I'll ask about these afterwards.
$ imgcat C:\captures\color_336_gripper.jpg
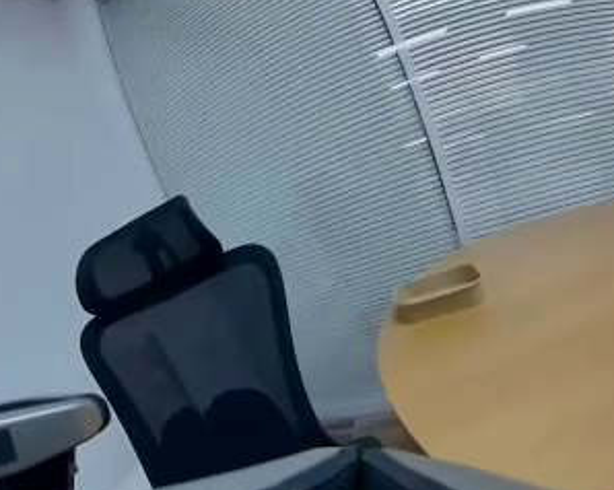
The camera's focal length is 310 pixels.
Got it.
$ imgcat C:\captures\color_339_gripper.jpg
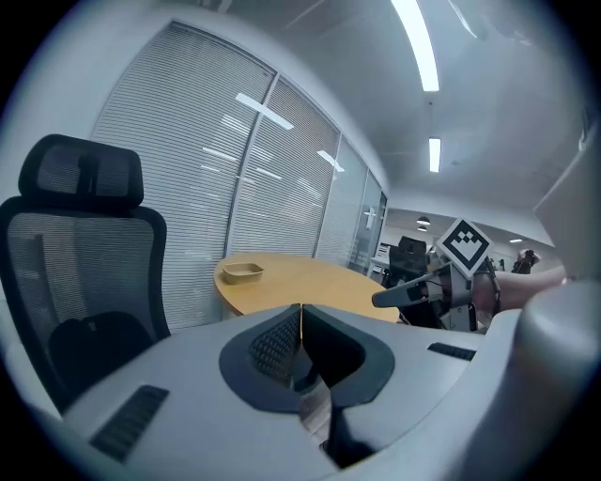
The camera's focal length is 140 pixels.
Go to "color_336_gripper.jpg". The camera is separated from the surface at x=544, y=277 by 0.53 m.
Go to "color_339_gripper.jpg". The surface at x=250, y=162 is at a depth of 1.11 m.
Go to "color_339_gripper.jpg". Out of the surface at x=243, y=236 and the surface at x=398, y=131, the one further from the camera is the surface at x=398, y=131.
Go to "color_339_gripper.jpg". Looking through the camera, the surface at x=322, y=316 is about 0.09 m away.
